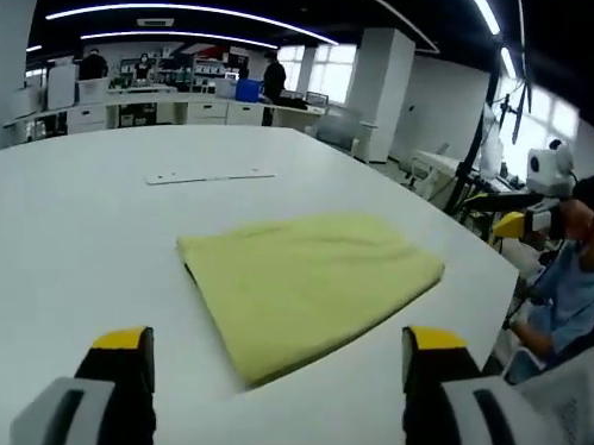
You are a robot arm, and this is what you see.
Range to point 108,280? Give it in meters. 0.22 m, roughly.
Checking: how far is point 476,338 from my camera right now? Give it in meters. Approximately 0.26 m.
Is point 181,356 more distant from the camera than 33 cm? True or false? False
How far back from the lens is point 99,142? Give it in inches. That's 24 in.
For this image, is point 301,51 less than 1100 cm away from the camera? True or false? True
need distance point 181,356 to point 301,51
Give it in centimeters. That's roughly 742 cm.
